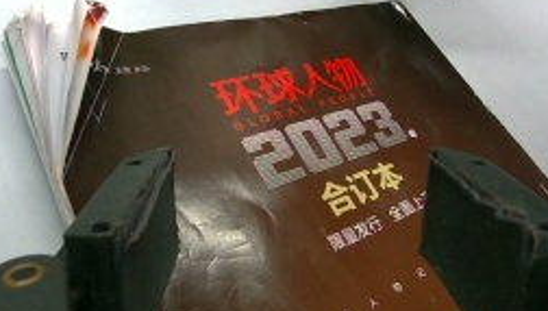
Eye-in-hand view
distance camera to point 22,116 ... 15.6 cm
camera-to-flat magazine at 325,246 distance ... 16.7 cm
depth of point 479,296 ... 8.3 cm
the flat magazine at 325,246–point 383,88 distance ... 9.5 cm
